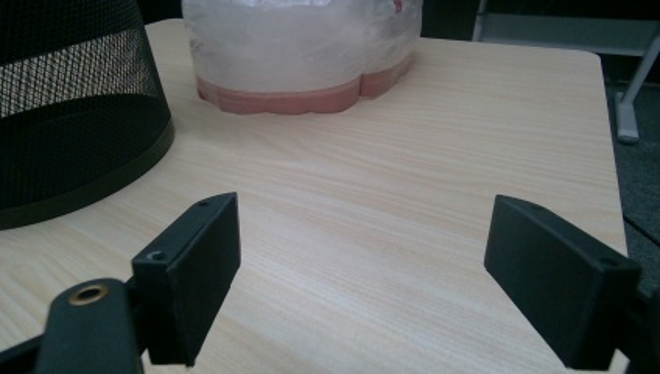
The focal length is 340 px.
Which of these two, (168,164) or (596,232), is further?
(168,164)

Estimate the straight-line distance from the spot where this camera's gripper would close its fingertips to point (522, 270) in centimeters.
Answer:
5.1

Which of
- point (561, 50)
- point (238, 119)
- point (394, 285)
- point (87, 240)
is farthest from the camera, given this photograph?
point (561, 50)

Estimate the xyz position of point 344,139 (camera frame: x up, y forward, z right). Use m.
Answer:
(0.040, 0.290, 0.013)

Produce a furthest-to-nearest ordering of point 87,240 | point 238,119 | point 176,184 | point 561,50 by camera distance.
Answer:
point 561,50
point 238,119
point 176,184
point 87,240

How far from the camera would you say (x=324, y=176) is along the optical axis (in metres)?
0.251

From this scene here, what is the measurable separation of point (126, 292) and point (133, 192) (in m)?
0.221

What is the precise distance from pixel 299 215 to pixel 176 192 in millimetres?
98

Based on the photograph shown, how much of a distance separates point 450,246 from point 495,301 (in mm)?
38

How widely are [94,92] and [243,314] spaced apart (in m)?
0.179

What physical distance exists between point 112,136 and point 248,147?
0.099 meters

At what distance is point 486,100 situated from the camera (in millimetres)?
332

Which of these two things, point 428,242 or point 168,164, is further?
point 168,164

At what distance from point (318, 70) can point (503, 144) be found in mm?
171

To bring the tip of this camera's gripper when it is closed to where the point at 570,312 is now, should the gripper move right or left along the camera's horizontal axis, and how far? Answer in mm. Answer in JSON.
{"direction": "right", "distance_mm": 42}

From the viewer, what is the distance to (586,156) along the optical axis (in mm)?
251

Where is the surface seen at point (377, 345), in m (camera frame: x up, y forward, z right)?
(-0.071, 0.151, 0.021)

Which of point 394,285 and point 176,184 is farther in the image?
point 176,184

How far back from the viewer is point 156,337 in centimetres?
6.6

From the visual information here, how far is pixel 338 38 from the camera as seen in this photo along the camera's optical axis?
0.990 ft

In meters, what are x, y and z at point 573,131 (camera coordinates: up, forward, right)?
(0.046, 0.278, 0.202)

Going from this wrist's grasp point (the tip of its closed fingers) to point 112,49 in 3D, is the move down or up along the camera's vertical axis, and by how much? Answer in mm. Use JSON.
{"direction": "up", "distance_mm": 100}

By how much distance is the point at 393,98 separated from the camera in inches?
13.70

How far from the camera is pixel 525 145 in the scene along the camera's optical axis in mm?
266

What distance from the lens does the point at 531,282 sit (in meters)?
0.082

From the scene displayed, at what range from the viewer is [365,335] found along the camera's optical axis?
0.506ft

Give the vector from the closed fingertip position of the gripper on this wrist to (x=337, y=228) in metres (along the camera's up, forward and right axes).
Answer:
(-0.019, 0.097, -0.004)
